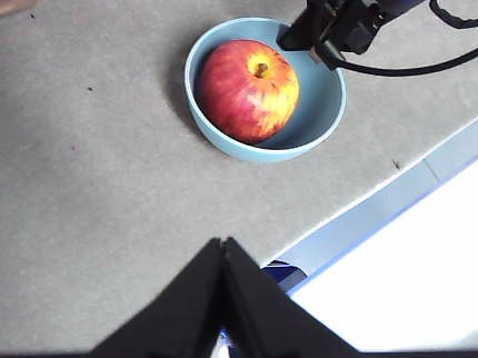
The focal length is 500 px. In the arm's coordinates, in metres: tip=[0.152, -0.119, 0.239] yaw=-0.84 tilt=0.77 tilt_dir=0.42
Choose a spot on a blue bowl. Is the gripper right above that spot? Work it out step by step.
Blue bowl: pixel (316, 118)
Spot straight below the gripper: (124, 312)
Gap right in the picture ≈ 0.134 m
Gap up in the picture ≈ 0.145 m
Picture right, in the arm's axes = (cos(yaw), sin(yaw)) = (cos(-0.84), sin(-0.84)) = (0.667, -0.745)
Picture up, in the arm's axes = (-sin(yaw), cos(yaw)) = (0.745, 0.667)
Move = gap right × picture right + gap up × picture up = 0.134 × (0.667, -0.745) + 0.145 × (0.745, 0.667) = (0.197, -0.003) m
Target = tip + move = (0.152, -0.119) + (0.197, -0.003) = (0.349, -0.122) m
Length of the move = √(0.197² + (-0.003)²) = 0.197 m
Lined up (within 0.02 m)? 0.197 ≥ 0.02, so no
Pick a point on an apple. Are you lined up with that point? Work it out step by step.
Apple: pixel (247, 85)
Spot straight below the gripper: (124, 312)
Gap right in the picture ≈ 0.068 m
Gap up in the picture ≈ 0.151 m
Picture right, in the arm's axes = (cos(yaw), sin(yaw)) = (cos(-0.84), sin(-0.84)) = (0.667, -0.745)
Picture up, in the arm's axes = (-sin(yaw), cos(yaw)) = (0.745, 0.667)
Move = gap right × picture right + gap up × picture up = 0.068 × (0.667, -0.745) + 0.151 × (0.745, 0.667) = (0.158, 0.050) m
Target = tip + move = (0.152, -0.119) + (0.158, 0.050) = (0.310, -0.069) m
Length of the move = √(0.158² + 0.050²) = 0.166 m
Lined up (within 0.02 m)? 0.166 ≥ 0.02, so no
